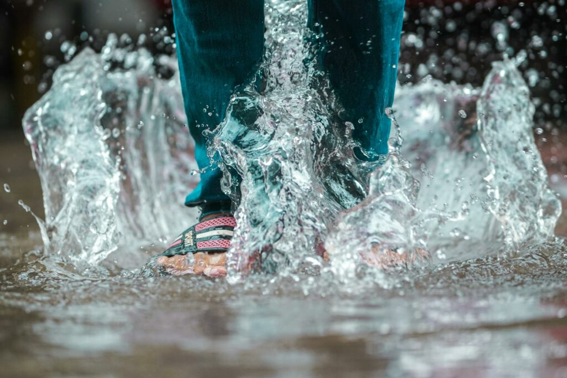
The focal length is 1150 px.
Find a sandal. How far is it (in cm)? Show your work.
Position in the image: (204, 237)
Edge pixels: (155, 256), (236, 225)
Span in pixels = sqrt((236 - 155)^2 + (256 - 225)^2) = 87 px
Real span: about 11.0 cm
Distance from the camera = focal length * real span / span in pixels = 1150 * 11.0 / 87 = 145.4 cm
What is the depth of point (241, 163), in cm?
145.7
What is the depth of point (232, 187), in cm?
149.7
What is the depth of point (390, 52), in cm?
149.7
